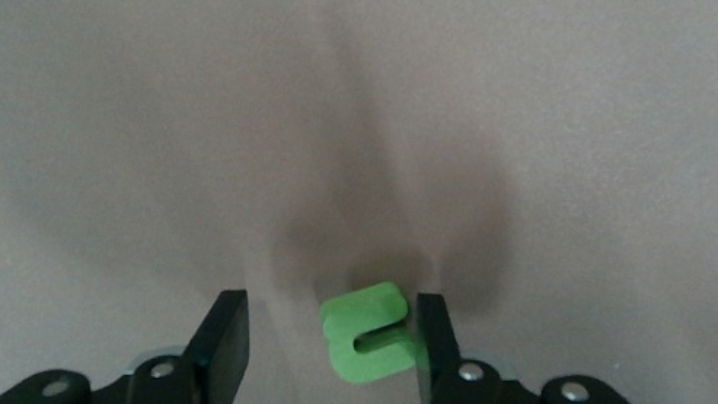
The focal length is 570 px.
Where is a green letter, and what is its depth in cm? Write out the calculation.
Position in the image: (369, 331)
Endpoints: (362, 289), (383, 376)
Apparent span = √((383 - 362)² + (376 - 289)²) = 89 px
Physical span ≈ 2.5 cm
Distance = focal length × physical span / apparent span = 570 × 2.5 / 89 = 16.0 cm
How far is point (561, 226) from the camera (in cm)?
15.1
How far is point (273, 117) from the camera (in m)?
0.15
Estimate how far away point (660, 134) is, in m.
0.14
